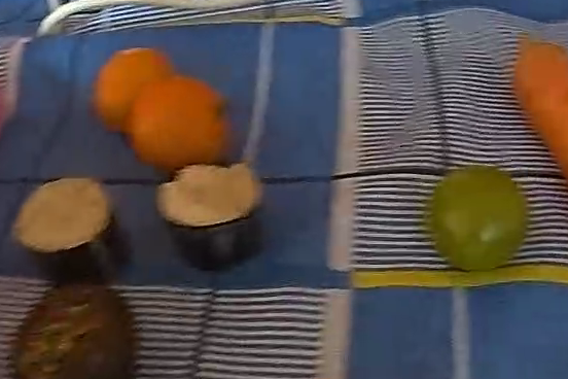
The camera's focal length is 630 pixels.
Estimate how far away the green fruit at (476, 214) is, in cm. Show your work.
True span ≈ 3.2 cm
Edge pixels: (476, 167), (476, 270)
Span in pixels = 270 - 167 = 103 px
Depth = focal length · true span / span in pixels = 630 · 3.2 / 103 = 19.6 cm
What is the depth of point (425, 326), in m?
0.183
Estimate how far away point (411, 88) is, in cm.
25.5
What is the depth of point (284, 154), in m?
0.245
